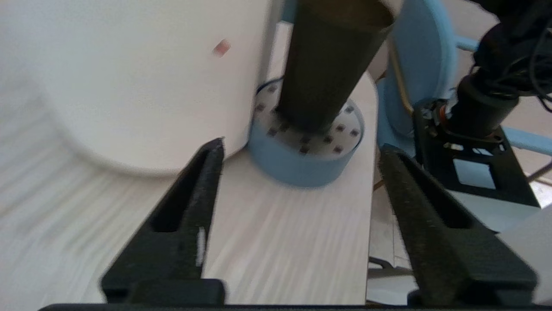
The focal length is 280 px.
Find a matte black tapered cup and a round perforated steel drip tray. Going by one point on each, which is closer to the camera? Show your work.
Matte black tapered cup: pixel (342, 28), depth ≈ 18.6 cm
Round perforated steel drip tray: pixel (330, 145), depth ≈ 27.0 cm
Depths: 18.6 < 27.0
Closer: matte black tapered cup
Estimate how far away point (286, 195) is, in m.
0.290
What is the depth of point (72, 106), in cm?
21.0
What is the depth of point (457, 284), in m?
0.072
